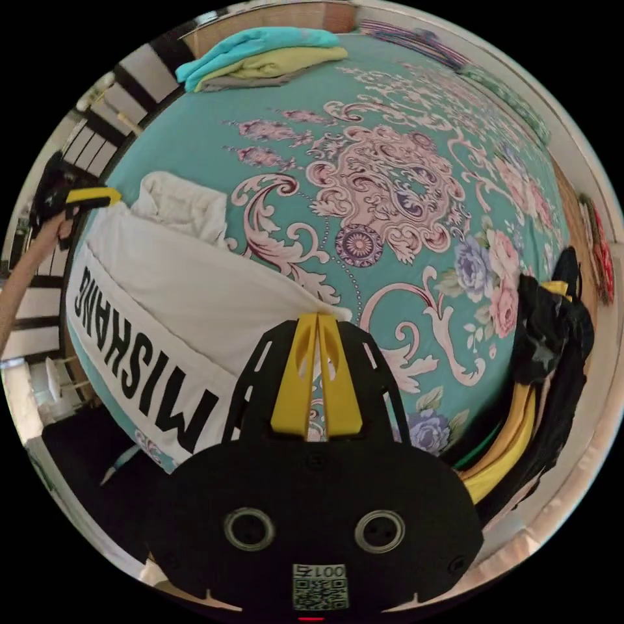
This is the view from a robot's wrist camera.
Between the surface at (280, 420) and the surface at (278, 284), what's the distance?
around 0.126 metres

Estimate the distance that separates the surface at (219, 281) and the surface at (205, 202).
around 0.106 metres

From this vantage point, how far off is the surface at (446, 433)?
around 0.177 metres

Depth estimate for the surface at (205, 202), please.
around 0.171 metres

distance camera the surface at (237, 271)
around 0.166 metres

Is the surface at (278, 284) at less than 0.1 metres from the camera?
nope

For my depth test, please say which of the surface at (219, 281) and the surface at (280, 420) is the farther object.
the surface at (219, 281)

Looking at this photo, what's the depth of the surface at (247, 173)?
around 0.170 metres

